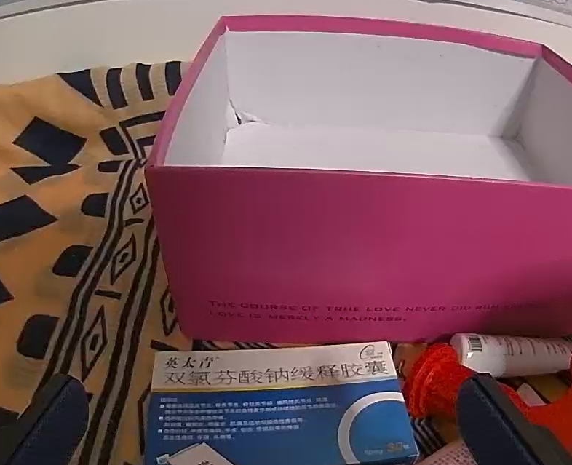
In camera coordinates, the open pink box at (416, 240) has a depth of 17.8 centimetres.
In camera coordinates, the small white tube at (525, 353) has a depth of 20.0 centimetres.
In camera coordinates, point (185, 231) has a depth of 17.8 centimetres.
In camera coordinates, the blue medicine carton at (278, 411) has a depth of 16.9 centimetres.
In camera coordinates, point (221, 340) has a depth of 22.8 centimetres.
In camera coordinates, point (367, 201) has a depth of 16.6 centimetres.
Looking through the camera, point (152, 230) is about 29.2 centimetres away.
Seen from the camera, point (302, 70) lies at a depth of 36.8 centimetres.
